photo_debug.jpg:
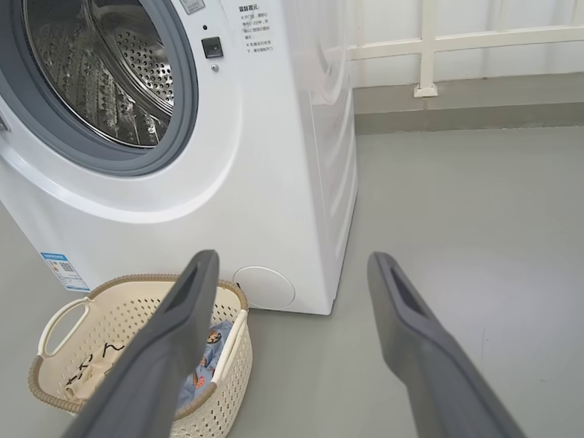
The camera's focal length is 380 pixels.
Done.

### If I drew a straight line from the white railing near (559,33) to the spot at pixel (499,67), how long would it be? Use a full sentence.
Measured point to point, the white railing near (559,33) and the spot at pixel (499,67) are 193 mm apart.

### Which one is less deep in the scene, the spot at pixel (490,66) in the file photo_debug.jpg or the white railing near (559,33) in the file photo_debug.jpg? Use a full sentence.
Of the white railing near (559,33) in the file photo_debug.jpg and the spot at pixel (490,66) in the file photo_debug.jpg, the one nearer the lens is the white railing near (559,33) in the file photo_debug.jpg.

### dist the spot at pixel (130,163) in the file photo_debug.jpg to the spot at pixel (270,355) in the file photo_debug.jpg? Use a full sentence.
As the crow flies, the spot at pixel (130,163) in the file photo_debug.jpg to the spot at pixel (270,355) in the file photo_debug.jpg is 362 mm.

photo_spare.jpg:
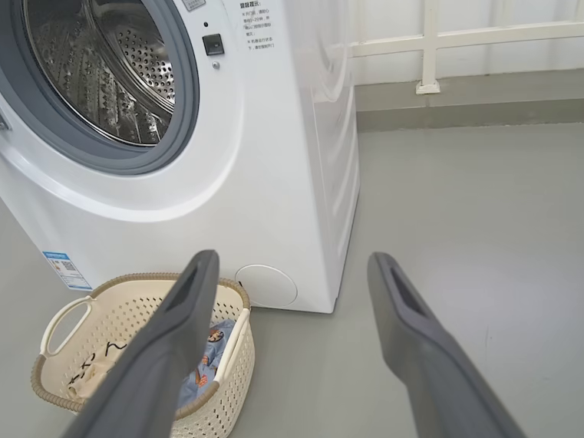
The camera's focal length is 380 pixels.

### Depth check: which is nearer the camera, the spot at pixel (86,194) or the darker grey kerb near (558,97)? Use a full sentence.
Weighing the spot at pixel (86,194) against the darker grey kerb near (558,97) for camera distance, the nearer is the spot at pixel (86,194).

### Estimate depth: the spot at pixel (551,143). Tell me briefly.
The spot at pixel (551,143) sits 941 mm from the camera.

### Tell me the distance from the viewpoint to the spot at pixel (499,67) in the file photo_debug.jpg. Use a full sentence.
From where the picture was taken, the spot at pixel (499,67) in the file photo_debug.jpg is about 1161 mm away.

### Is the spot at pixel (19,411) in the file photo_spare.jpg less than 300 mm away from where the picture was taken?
nope

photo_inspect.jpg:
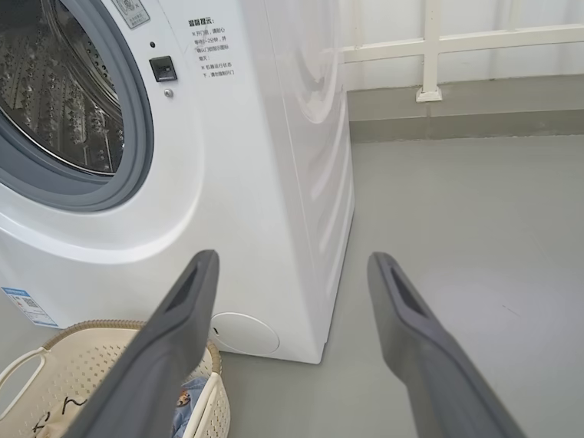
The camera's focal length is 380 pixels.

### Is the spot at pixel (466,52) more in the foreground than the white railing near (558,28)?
nope

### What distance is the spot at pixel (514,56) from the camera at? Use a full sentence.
From the viewpoint of this photo, the spot at pixel (514,56) is 1046 mm away.

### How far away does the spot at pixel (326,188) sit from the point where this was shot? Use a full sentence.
The spot at pixel (326,188) lies at roughly 547 mm from the camera.

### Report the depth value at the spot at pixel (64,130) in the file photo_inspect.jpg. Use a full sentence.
From where the picture was taken, the spot at pixel (64,130) in the file photo_inspect.jpg is about 558 mm away.

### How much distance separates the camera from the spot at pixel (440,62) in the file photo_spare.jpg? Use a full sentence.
Looking through the camera, the spot at pixel (440,62) in the file photo_spare.jpg is about 1170 mm away.

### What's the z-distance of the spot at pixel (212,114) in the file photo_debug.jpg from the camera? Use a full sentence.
The estimated depth of the spot at pixel (212,114) in the file photo_debug.jpg from the camera is 461 mm.

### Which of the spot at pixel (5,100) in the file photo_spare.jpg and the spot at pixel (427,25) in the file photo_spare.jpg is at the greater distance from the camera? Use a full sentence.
As for the spot at pixel (5,100) in the file photo_spare.jpg and the spot at pixel (427,25) in the file photo_spare.jpg, the farther away is the spot at pixel (427,25) in the file photo_spare.jpg.

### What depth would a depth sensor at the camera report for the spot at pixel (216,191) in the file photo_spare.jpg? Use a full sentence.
From where the picture was taken, the spot at pixel (216,191) in the file photo_spare.jpg is about 516 mm away.

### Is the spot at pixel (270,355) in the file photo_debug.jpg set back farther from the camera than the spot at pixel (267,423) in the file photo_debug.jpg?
yep

